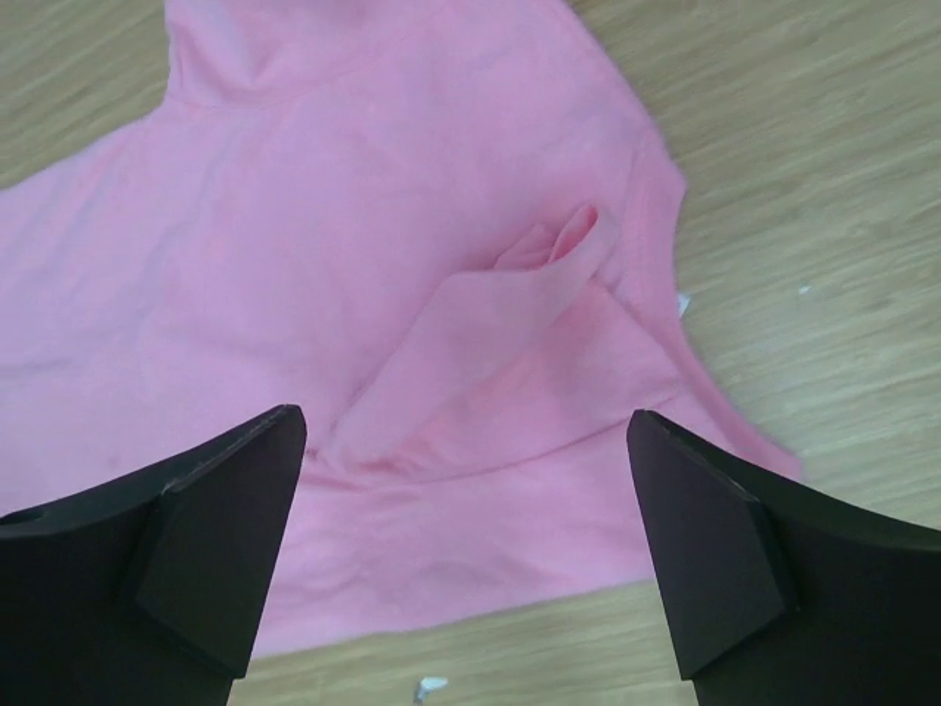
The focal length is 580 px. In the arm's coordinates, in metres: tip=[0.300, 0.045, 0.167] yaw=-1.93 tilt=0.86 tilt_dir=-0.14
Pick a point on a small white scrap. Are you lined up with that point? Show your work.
Small white scrap: pixel (430, 684)
Spot straight below the gripper: (542, 375)
Error right in the image ≈ -0.063 m
Error up in the image ≈ -0.179 m
Image right, in the arm's axes = (cos(yaw), sin(yaw)) = (cos(-1.93), sin(-1.93)) = (-0.352, -0.936)
Image up, in the arm's axes = (-sin(yaw), cos(yaw)) = (0.936, -0.352)
Move = error right × image right + error up × image up = -0.063 × (-0.352, -0.936) + (-0.179) × (0.936, -0.352) = (-0.145, 0.122) m
Target = tip + move = (0.300, 0.045) + (-0.145, 0.122) = (0.155, 0.167) m
Length of the move = √((-0.145)² + 0.122²) = 0.189 m
Lined up (within 0.02 m)? 0.189 ≥ 0.02, so no
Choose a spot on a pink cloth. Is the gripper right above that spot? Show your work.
Pink cloth: pixel (387, 214)
Spot straight below the gripper: (542, 375)
Error right in the image ≈ -0.085 m
Error up in the image ≈ 0.087 m
Image right, in the arm's axes = (cos(yaw), sin(yaw)) = (cos(-1.93), sin(-1.93)) = (-0.352, -0.936)
Image up, in the arm's axes = (-sin(yaw), cos(yaw)) = (0.936, -0.352)
Move = error right × image right + error up × image up = -0.085 × (-0.352, -0.936) + 0.087 × (0.936, -0.352) = (0.111, 0.049) m
Target = tip + move = (0.300, 0.045) + (0.111, 0.049) = (0.411, 0.094) m
Length of the move = √(0.111² + 0.049²) = 0.121 m
Lined up (within 0.02 m)? 0.121 ≥ 0.02, so no
